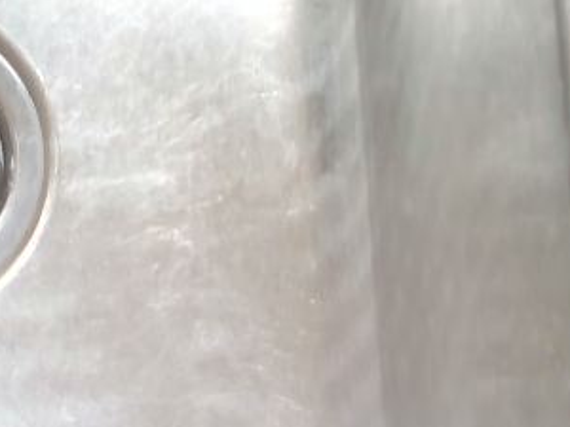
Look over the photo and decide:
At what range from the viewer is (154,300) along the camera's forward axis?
1.382 ft

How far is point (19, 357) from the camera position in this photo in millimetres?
413

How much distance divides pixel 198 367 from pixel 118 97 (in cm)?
10.3

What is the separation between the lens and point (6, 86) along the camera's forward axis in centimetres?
41.2

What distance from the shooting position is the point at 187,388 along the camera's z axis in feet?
1.387

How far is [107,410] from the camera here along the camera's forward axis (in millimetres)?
418

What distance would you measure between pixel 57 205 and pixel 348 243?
10.8 centimetres

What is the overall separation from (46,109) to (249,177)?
0.079 m

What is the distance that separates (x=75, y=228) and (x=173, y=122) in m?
0.053

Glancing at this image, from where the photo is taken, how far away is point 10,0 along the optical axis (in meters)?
0.410

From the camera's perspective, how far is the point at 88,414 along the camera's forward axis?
417 mm

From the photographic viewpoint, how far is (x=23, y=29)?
0.411 metres

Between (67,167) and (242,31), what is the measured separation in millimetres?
82

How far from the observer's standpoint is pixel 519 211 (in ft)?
0.930

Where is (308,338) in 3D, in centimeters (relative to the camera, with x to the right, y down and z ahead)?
(0.8, 4.6, 42.8)

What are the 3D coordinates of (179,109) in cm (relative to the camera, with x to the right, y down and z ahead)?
(-3.9, -3.9, 42.3)

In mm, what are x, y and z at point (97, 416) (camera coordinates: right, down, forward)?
(-67, 73, 418)
